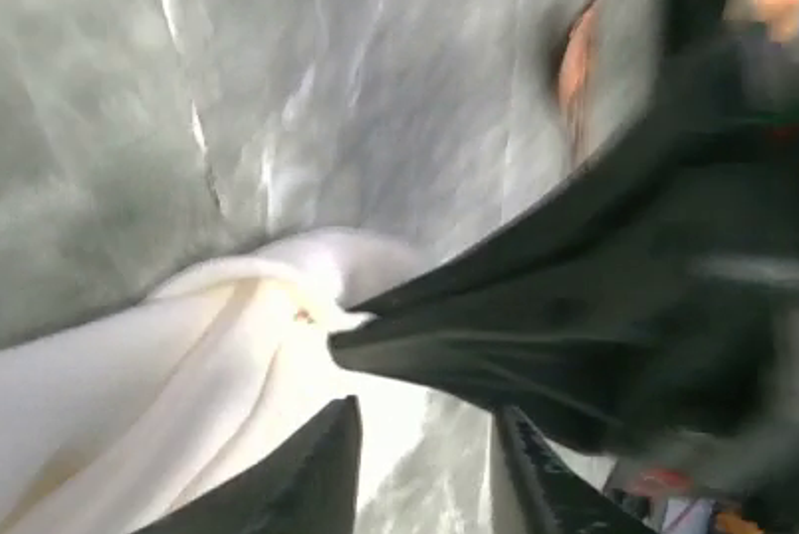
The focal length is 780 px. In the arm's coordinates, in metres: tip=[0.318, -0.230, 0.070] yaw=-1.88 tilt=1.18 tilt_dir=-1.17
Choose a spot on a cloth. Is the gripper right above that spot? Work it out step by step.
Cloth: at (26, 455)
Spot straight below the gripper: (199, 371)
Offset right in the image ≈ -0.042 m
Offset up in the image ≈ -0.006 m
Image right, in the arm's axes = (cos(yaw), sin(yaw)) = (cos(-1.88), sin(-1.88)) = (-0.304, -0.953)
Image up, in the arm's axes = (-sin(yaw), cos(yaw)) = (0.953, -0.304)
Move = offset right · image right + offset up · image up = -0.042 · (-0.304, -0.953) + (-0.006) · (0.953, -0.304) = (0.007, 0.042) m
New position = tip + move = (0.318, -0.230) + (0.007, 0.042) = (0.325, -0.188) m
Length of the move = √(0.007² + 0.042²) = 0.043 m
Lined up (within 0.02 m)? 0.043 ≥ 0.02, so no
